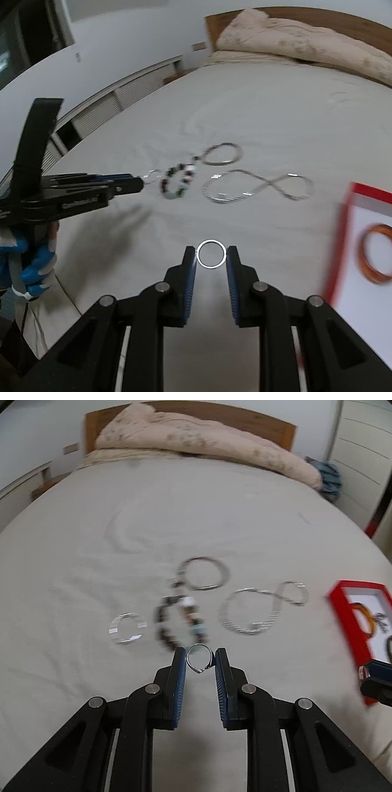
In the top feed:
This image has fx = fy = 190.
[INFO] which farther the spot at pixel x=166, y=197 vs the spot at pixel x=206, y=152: the spot at pixel x=206, y=152
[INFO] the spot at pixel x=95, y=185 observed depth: 15.6 cm
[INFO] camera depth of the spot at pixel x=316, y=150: 26.7 cm
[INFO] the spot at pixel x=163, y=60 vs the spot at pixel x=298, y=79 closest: the spot at pixel x=298, y=79
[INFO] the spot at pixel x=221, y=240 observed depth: 20.9 cm
